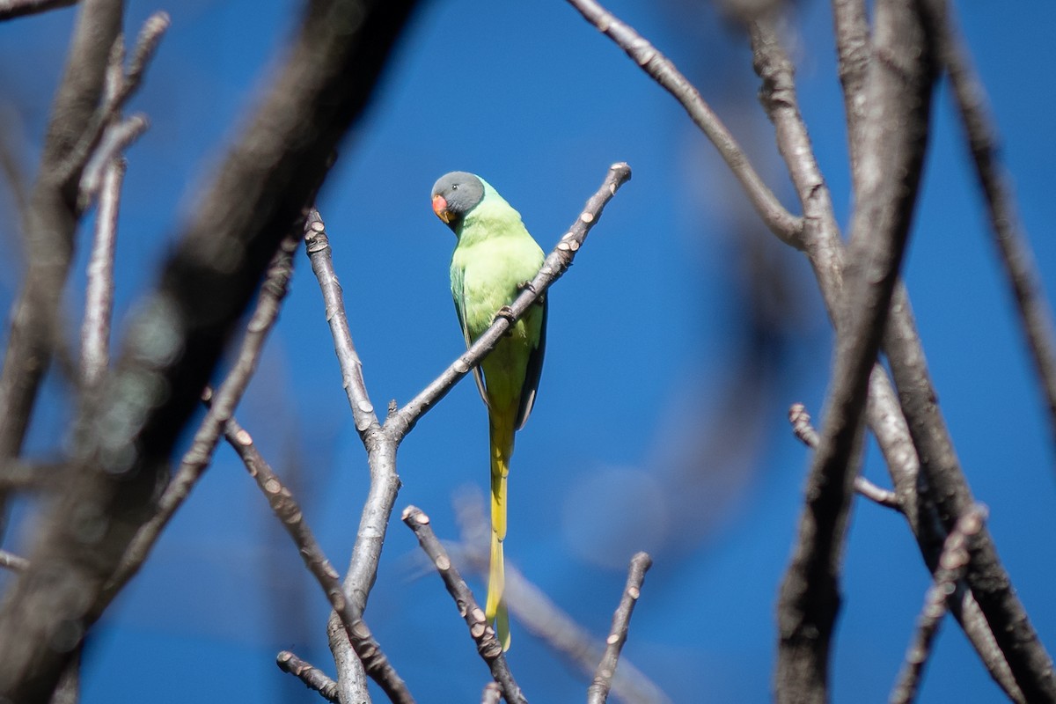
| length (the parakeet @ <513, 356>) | 13.8 inches |
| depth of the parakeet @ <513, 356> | 43.3 inches |
